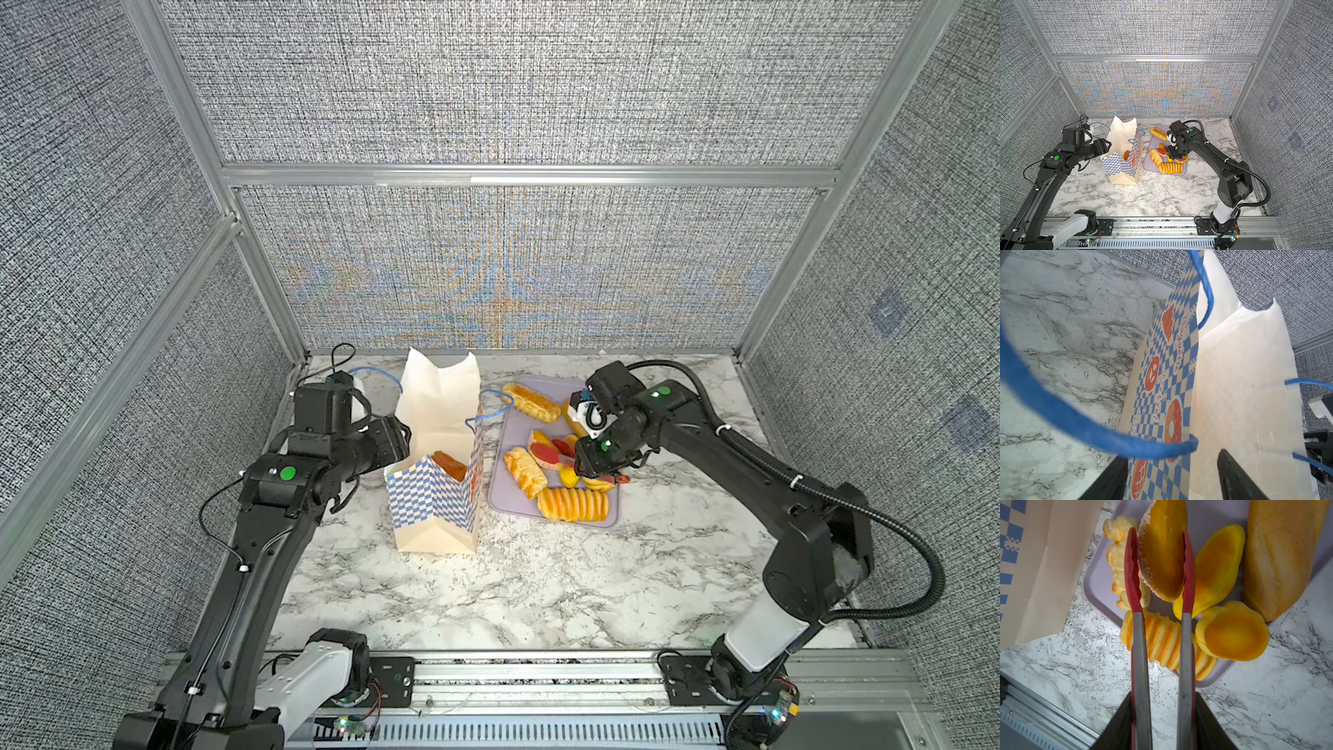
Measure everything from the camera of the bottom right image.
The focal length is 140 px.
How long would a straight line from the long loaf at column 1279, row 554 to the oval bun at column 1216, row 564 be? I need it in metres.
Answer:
0.062m
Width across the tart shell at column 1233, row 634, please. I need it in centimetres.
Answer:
9.1cm
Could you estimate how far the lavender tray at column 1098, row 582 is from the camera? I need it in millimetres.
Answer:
239mm
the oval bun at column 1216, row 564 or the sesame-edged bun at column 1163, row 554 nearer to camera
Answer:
the sesame-edged bun
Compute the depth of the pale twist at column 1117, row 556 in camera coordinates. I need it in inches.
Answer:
6.6in
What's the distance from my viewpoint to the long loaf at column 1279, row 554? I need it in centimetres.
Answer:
14.6cm
